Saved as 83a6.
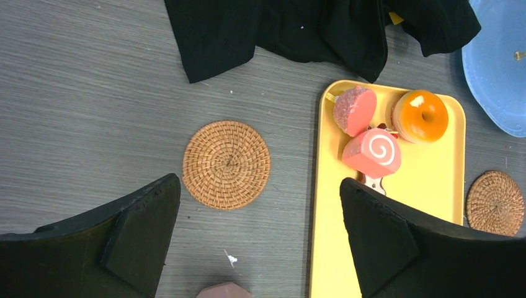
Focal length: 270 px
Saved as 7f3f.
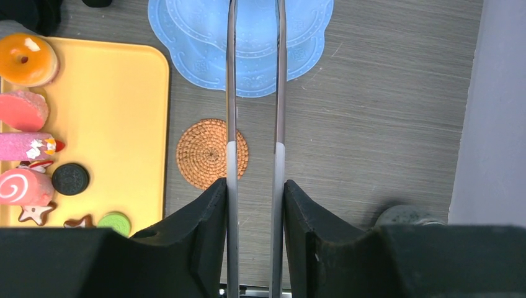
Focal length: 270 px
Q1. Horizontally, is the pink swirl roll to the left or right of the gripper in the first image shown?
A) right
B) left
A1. A) right

